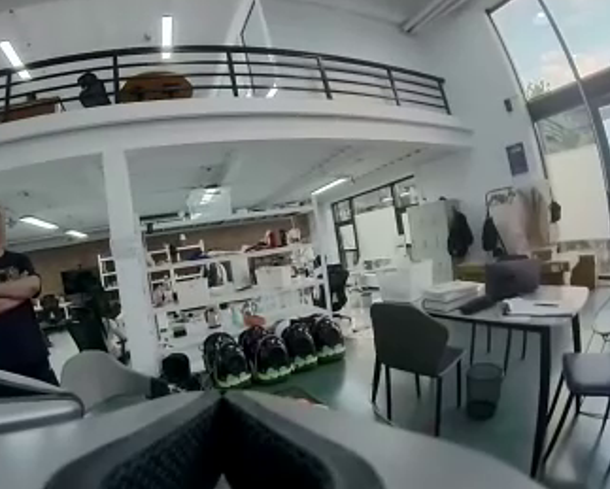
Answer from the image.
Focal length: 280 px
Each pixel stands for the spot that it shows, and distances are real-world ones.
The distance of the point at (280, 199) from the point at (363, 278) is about 3.0 meters.
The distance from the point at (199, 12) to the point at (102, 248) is 6.1 meters.
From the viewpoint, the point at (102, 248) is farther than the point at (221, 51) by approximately 3.3 meters.
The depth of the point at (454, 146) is 4.5 meters.
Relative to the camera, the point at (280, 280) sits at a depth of 3.0 meters.
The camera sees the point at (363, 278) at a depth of 7.6 meters.
